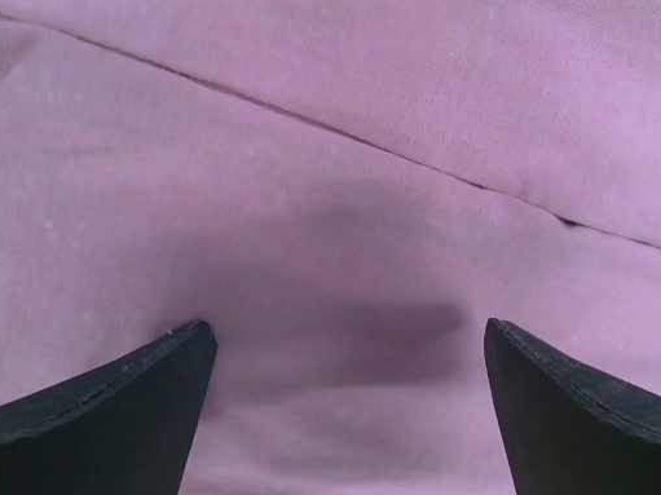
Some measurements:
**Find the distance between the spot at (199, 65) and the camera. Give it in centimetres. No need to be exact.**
14 centimetres.

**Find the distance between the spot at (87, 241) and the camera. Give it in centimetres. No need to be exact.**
14 centimetres.

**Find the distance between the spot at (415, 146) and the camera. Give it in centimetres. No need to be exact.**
15 centimetres.

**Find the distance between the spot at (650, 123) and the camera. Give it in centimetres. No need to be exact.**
15 centimetres.

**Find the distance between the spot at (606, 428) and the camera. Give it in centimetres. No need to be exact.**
7 centimetres.

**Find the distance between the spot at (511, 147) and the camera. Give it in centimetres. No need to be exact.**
15 centimetres.

